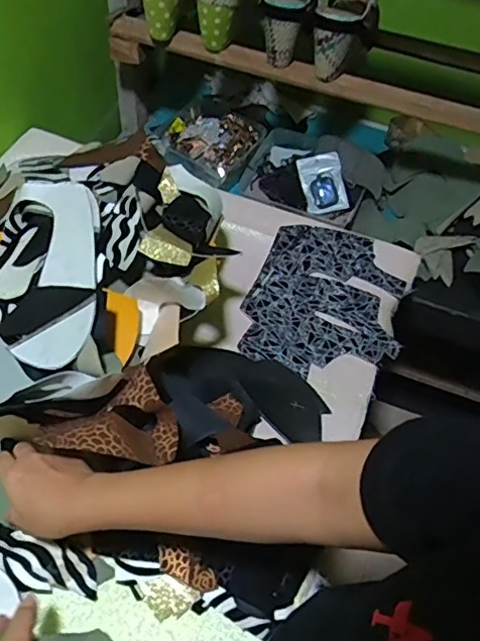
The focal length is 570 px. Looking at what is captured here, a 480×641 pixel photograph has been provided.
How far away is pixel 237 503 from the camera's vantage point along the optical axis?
398mm

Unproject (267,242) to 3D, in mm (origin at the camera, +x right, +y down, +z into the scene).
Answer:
(38, -106, 778)

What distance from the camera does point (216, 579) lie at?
20.94 inches

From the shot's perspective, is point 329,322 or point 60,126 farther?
point 60,126

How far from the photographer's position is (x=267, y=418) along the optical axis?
2.101 ft

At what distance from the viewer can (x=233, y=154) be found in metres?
0.977

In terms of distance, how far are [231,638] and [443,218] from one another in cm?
74.4

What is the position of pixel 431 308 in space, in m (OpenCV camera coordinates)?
(0.299, -0.019, 0.899)

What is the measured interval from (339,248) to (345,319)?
10.3 centimetres

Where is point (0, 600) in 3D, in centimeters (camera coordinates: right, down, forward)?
(-21.8, 25.4, 50.6)

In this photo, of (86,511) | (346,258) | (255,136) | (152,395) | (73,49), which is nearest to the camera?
(86,511)

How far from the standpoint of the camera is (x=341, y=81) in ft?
2.640

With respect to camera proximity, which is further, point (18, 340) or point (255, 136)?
point (255, 136)

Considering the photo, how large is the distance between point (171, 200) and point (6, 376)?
0.858ft

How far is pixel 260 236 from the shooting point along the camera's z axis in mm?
783

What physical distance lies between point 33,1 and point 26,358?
0.562 m

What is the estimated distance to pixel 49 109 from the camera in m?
0.902

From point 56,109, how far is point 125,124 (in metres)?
0.178

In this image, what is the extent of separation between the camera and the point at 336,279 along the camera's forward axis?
75.8 centimetres

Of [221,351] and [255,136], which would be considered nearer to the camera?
[221,351]

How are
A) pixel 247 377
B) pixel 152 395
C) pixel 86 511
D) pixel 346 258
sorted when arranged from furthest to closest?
1. pixel 346 258
2. pixel 247 377
3. pixel 152 395
4. pixel 86 511

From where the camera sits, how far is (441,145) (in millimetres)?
1016

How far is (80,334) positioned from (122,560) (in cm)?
22.3
